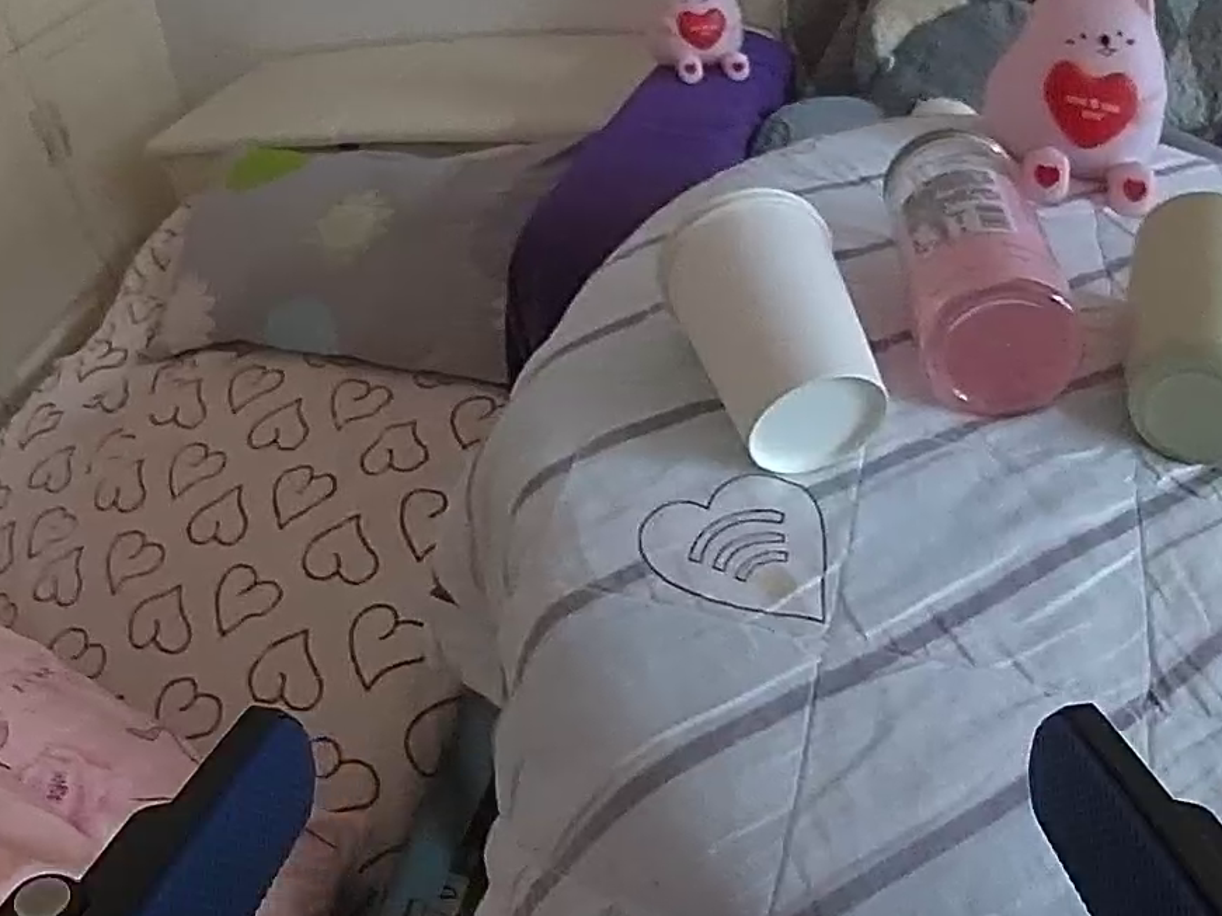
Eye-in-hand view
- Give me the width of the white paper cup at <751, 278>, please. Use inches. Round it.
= 2
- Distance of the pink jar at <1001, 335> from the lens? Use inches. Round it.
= 12
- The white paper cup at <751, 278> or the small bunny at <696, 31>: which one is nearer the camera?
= white paper cup
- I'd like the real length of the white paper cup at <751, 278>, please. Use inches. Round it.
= 4
